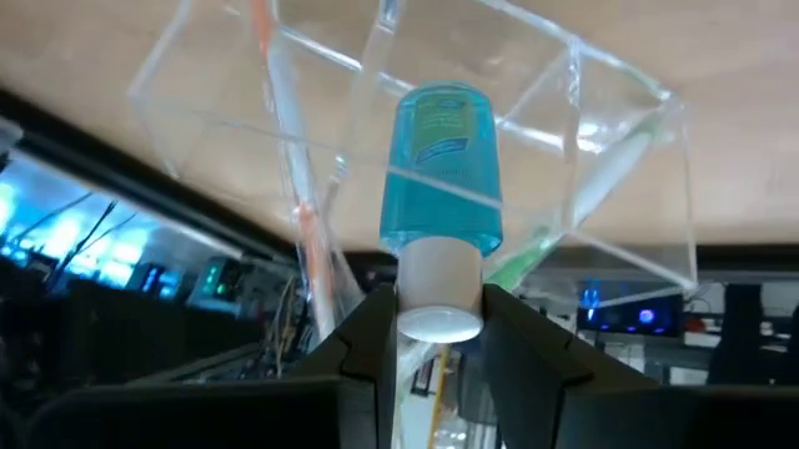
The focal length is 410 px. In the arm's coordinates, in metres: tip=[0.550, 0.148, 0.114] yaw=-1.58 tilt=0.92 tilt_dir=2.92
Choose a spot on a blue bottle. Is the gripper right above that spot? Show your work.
Blue bottle: at (442, 168)
Going straight down, the gripper lands at: (477, 149)
Gap right in the picture ≈ -0.008 m
Gap up in the picture ≈ 0.008 m (measured in the arm's xy plane; from this camera angle, the point appears below the landing spot)
Picture right, in the arm's axes = (cos(yaw), sin(yaw)) = (cos(-1.58), sin(-1.58)) = (-0.009, -1.000)
Picture up, in the arm's axes = (-sin(yaw), cos(yaw)) = (1.000, -0.009)
Move = gap right × picture right + gap up × picture up = -0.008 × (-0.009, -1.000) + 0.008 × (1.000, -0.009) = (0.008, 0.008) m
New position = tip + move = (0.550, 0.148) + (0.008, 0.008) = (0.558, 0.156) m
Length of the move = √(0.008² + 0.008²) = 0.011 m
Lined up (within 0.02 m)? 0.011 < 0.02, so yes
